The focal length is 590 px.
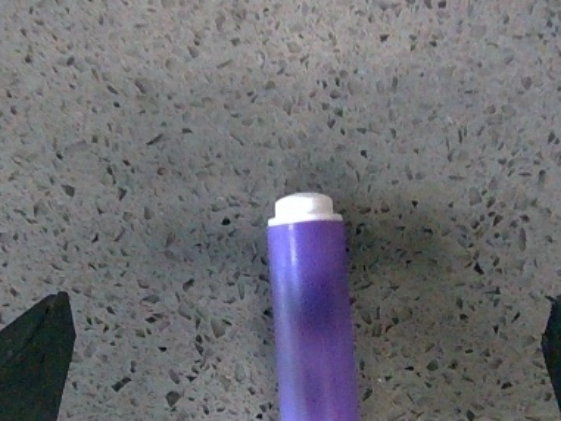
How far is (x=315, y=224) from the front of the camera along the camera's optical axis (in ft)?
0.380

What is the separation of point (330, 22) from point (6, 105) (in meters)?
0.076

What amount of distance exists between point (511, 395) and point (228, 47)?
0.098 metres

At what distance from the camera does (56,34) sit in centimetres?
13.1

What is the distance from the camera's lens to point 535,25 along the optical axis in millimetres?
138

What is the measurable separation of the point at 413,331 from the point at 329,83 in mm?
58

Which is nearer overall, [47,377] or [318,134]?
[47,377]

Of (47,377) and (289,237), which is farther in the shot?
(289,237)

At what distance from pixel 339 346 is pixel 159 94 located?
0.220 feet

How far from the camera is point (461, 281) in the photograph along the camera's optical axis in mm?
130

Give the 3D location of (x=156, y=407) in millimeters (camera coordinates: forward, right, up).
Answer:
(123, -26, -41)

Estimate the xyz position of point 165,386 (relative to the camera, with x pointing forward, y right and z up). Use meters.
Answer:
(0.124, -0.024, -0.037)

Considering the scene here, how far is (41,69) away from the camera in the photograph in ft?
0.426

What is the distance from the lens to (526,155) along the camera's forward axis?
0.134 metres

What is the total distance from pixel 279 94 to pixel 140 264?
4.9cm

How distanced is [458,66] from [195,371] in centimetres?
9.0

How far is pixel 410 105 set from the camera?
0.134 m

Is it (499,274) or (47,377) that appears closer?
(47,377)

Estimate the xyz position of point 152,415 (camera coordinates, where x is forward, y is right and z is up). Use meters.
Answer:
(0.123, -0.027, -0.043)

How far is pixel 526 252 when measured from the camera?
0.132m

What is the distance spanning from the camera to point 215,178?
0.425ft
